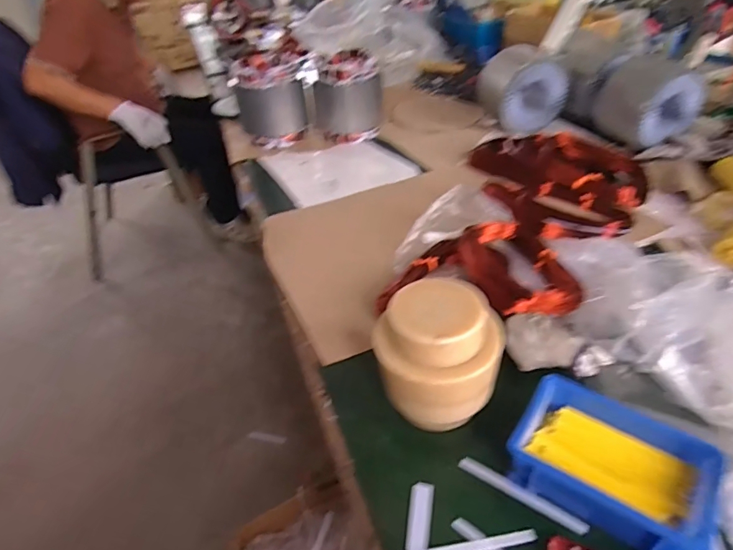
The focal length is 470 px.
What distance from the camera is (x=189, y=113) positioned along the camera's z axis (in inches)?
83.20

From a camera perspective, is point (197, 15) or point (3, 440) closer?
point (3, 440)

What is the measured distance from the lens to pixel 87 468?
133.3 cm

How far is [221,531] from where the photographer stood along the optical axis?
1.19 metres

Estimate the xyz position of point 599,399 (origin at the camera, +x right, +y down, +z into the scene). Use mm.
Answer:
(212, 113, 424)

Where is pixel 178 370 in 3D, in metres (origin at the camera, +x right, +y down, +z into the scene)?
(-0.627, 0.319, 1.557)

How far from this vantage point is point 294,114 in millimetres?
1033

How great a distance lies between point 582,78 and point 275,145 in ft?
2.20

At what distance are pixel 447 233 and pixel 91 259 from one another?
1982mm

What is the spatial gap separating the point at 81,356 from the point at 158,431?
51.6cm

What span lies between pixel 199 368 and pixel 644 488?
1.42 metres

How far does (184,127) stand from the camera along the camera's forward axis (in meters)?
2.12

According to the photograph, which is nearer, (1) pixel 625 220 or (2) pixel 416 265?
(2) pixel 416 265

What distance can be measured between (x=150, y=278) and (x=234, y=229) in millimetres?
445

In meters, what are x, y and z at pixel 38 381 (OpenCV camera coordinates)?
(-1.105, 0.359, 1.570)

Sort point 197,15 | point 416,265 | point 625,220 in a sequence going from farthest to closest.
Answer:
point 197,15, point 625,220, point 416,265

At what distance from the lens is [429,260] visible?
637 millimetres

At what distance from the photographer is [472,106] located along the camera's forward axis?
1.15 metres

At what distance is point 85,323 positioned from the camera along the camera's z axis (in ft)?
5.92

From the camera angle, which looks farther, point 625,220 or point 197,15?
point 197,15

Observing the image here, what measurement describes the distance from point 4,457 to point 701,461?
5.798 feet

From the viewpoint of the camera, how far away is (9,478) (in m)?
1.37

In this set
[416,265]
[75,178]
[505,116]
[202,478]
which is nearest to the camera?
[416,265]
